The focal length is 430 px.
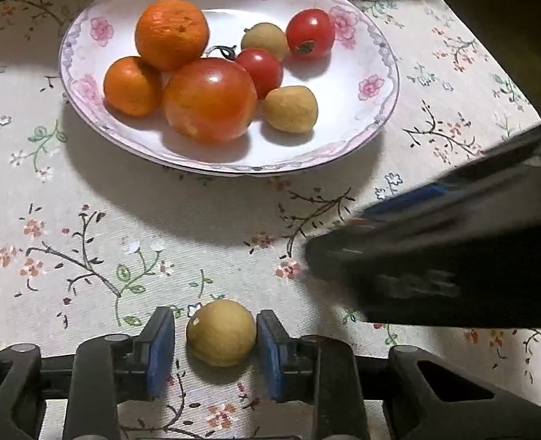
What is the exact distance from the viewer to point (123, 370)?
9.9 cm

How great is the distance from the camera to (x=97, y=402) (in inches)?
2.81

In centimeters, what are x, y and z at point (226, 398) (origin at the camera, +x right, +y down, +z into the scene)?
(-1.6, 6.8, 15.3)

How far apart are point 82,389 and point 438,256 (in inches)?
3.11

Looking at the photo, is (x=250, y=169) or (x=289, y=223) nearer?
(x=250, y=169)

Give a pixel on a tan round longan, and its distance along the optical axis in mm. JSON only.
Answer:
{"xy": [221, 331], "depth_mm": 146}

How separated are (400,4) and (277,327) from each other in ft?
0.993

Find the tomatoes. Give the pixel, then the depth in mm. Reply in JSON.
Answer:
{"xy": [210, 100], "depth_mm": 177}

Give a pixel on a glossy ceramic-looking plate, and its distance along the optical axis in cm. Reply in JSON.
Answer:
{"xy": [375, 64], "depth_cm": 22.6}

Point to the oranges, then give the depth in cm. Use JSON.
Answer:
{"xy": [172, 33], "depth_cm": 17.5}

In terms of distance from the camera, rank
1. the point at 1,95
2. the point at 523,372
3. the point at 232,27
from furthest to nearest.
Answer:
the point at 232,27
the point at 1,95
the point at 523,372

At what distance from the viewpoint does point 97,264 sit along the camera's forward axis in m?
0.171

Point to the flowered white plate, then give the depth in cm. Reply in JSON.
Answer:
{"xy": [335, 156], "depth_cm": 17.7}

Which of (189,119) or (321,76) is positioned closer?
(189,119)

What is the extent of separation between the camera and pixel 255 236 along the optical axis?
0.626 ft

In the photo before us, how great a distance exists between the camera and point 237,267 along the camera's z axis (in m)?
0.182

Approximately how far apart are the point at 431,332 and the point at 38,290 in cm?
17.4

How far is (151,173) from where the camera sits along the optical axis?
0.198 meters

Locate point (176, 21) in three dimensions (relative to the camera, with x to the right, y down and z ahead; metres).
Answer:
(-0.041, -0.091, 0.176)

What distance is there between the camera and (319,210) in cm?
20.3

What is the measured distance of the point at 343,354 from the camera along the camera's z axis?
0.100 metres

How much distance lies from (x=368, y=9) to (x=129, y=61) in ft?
0.688
